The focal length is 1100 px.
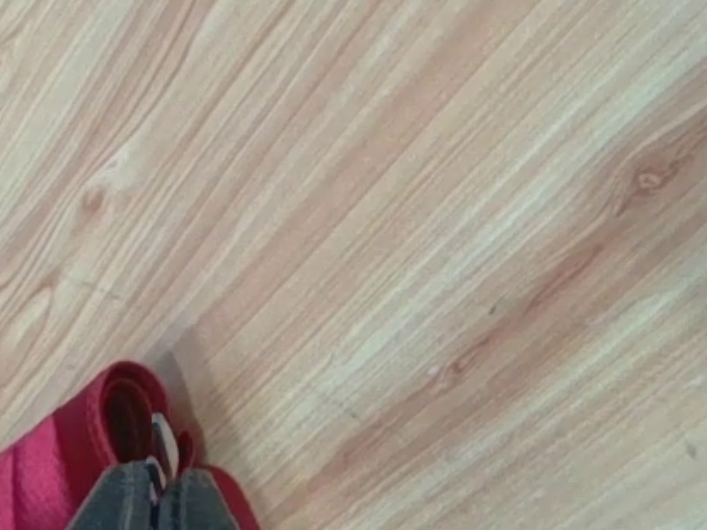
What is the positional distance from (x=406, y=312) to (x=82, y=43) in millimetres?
140

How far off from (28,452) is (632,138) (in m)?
0.18

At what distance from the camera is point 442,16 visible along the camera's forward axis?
0.25 m

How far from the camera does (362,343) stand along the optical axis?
259mm

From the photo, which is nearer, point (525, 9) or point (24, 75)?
point (525, 9)

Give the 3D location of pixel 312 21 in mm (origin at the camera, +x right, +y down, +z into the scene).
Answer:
(-11, -59, 276)

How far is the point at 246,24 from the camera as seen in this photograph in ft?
0.94

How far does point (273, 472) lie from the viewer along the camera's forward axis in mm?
270

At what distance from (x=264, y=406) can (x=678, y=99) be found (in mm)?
116

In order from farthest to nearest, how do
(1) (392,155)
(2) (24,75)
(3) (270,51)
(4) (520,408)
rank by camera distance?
(2) (24,75), (3) (270,51), (1) (392,155), (4) (520,408)

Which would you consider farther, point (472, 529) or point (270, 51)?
point (270, 51)

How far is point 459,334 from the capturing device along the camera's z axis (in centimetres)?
24.5

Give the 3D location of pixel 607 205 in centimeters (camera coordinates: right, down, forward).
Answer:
(4.8, -1.1, 22.9)

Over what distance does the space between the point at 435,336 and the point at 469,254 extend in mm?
19

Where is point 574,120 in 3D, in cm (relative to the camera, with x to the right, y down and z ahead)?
(4.3, -2.8, 23.5)

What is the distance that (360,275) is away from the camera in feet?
0.85

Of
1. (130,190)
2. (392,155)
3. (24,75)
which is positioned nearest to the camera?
(392,155)

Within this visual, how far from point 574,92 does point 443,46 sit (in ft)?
0.11

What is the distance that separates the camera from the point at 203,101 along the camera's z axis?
294 millimetres

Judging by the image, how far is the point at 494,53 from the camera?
0.808ft

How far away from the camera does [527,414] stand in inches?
9.21

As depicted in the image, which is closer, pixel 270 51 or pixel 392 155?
pixel 392 155
